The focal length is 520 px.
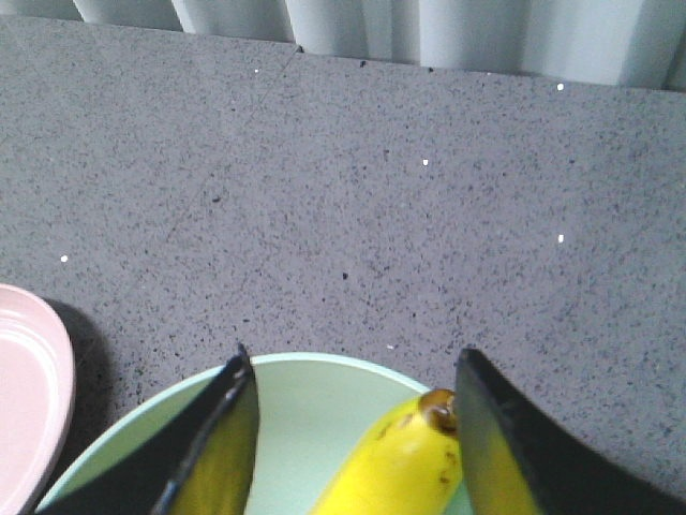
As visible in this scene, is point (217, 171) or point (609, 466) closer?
point (609, 466)

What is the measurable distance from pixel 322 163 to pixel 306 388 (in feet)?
0.773

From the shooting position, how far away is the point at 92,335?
13.54 inches

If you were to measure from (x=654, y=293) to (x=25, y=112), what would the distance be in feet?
1.833

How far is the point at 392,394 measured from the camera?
0.200 m

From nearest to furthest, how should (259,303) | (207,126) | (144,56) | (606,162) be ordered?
(259,303) → (606,162) → (207,126) → (144,56)

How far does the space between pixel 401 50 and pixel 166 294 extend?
313mm

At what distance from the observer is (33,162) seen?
466 mm

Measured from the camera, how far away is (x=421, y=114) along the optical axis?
1.425ft

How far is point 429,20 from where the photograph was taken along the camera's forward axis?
45.1 centimetres

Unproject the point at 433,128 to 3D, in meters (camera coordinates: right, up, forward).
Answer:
(0.069, 0.095, 0.422)

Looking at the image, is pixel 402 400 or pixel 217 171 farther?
pixel 217 171

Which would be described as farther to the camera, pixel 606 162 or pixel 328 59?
pixel 328 59

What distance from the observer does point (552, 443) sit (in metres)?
0.077

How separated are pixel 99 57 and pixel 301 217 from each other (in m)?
0.341

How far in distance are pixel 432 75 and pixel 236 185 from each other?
198mm

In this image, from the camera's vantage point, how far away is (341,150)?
42.0 centimetres

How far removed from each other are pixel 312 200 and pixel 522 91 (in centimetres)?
19.8

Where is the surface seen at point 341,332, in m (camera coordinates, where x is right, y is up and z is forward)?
(-0.004, -0.052, 0.321)

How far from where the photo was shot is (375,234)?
36.3cm

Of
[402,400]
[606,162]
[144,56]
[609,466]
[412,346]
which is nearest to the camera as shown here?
[609,466]

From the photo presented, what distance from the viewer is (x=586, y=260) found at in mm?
328

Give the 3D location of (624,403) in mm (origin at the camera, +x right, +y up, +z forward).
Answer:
(143, -81, 273)
